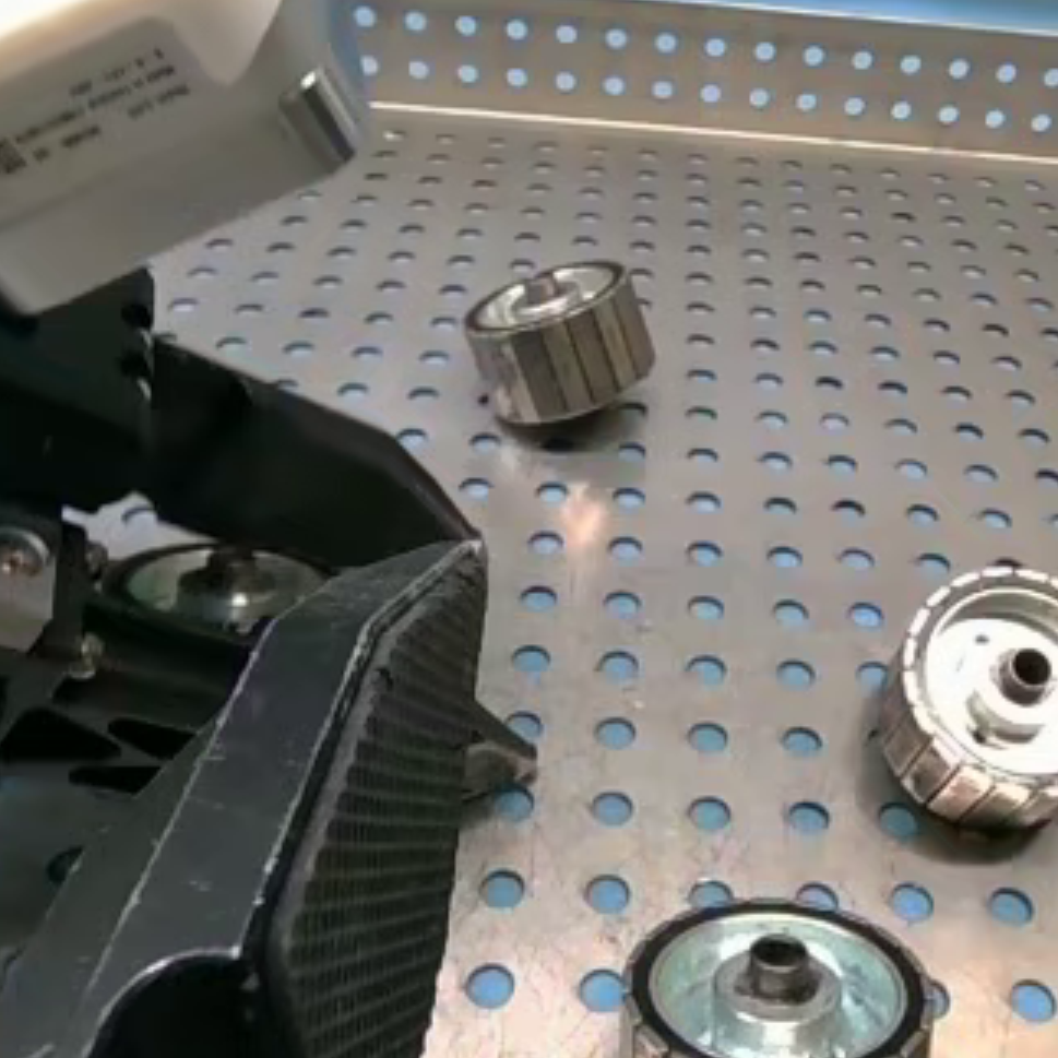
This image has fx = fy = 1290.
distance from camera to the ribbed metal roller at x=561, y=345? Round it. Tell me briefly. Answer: Estimated at 10 inches.
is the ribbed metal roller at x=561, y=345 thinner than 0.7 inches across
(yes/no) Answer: No.
